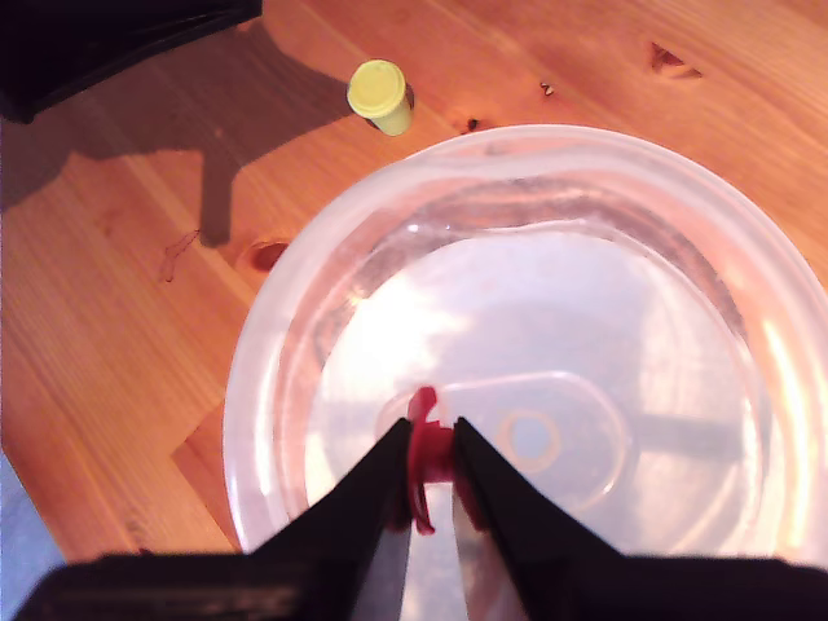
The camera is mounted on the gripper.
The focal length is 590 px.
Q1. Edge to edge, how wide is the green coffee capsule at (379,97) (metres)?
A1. ~0.036 m

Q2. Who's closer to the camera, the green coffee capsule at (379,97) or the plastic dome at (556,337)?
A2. the plastic dome

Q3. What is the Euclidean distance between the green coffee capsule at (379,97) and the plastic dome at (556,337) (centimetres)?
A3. ~16.7 cm

